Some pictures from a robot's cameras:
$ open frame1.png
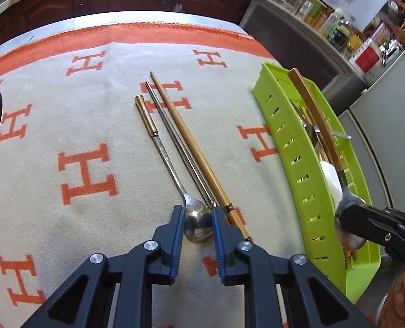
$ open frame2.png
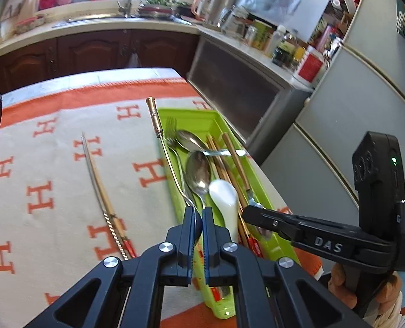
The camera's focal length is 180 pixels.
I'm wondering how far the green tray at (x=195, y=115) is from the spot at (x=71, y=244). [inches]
11.2in.
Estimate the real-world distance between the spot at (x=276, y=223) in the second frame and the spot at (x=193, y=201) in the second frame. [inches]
4.9in.
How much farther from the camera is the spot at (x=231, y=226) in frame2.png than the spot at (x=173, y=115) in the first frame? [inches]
2.0in.
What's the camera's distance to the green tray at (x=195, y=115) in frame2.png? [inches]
12.5in.
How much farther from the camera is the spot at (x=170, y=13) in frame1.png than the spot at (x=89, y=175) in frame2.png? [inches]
3.6in.
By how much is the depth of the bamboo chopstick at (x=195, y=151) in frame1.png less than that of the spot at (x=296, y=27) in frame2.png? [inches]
16.8in.
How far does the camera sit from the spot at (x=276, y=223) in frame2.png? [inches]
5.6in.
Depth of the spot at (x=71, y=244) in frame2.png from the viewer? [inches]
6.0in.
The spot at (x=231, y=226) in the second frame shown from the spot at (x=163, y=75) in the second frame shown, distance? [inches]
17.9in.
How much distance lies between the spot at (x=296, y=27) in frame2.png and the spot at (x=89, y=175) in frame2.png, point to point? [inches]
38.1in.
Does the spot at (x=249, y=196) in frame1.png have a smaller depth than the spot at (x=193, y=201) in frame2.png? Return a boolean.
True
